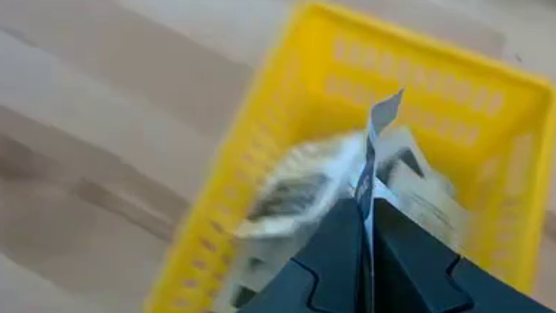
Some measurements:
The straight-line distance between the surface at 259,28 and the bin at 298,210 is 12.2 centimeters.
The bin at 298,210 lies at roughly 17.3 centimeters from the camera.
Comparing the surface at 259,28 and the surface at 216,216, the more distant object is the surface at 259,28.
